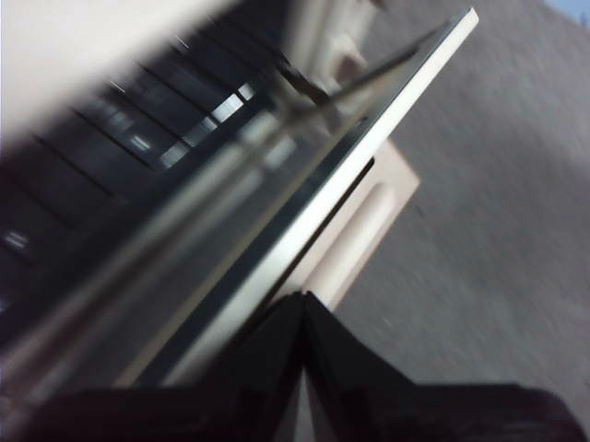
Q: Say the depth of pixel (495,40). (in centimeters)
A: Approximately 44.9 centimeters.
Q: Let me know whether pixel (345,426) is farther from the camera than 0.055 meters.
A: yes
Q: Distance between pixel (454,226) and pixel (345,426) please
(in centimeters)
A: My estimate is 30.4 centimeters.
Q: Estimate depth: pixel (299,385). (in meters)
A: I'd say 0.117 meters.
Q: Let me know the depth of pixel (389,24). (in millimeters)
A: Pixel (389,24) sits about 432 millimeters away.
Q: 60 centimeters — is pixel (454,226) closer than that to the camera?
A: yes
